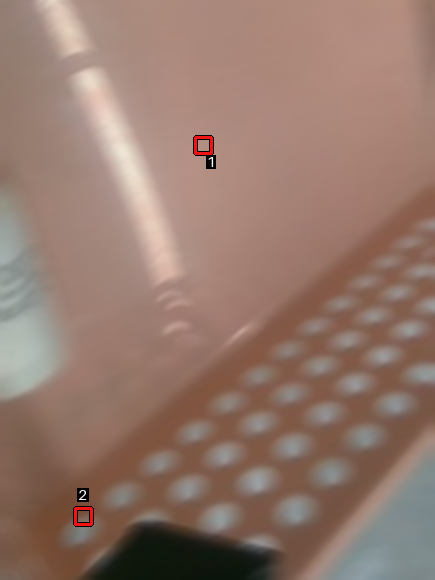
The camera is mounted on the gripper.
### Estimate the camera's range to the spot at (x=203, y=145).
Around 0.211 metres.

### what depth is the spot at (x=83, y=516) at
Around 0.199 metres.

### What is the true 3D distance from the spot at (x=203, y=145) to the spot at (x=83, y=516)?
Around 0.123 metres.

